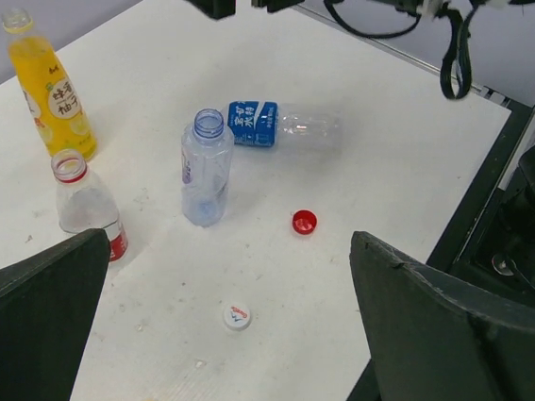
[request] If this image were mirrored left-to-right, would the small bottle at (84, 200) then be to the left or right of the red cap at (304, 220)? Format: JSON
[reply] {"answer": "right"}
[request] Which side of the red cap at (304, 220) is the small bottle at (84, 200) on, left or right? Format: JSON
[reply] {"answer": "left"}
